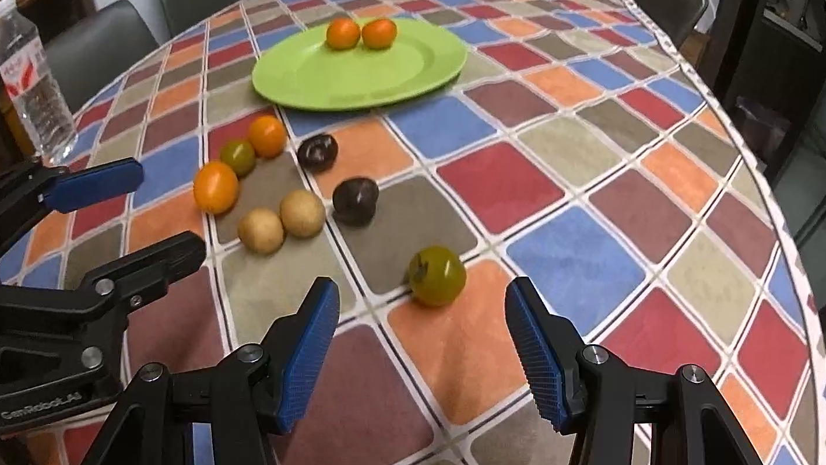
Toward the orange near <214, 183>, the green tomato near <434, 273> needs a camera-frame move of 13.9 cm left, 4.2 cm up and 4.0 cm forward.
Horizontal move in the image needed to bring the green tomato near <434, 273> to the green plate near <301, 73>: left.
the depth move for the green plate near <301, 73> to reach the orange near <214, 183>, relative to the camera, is closer
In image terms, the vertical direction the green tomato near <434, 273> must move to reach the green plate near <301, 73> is up.
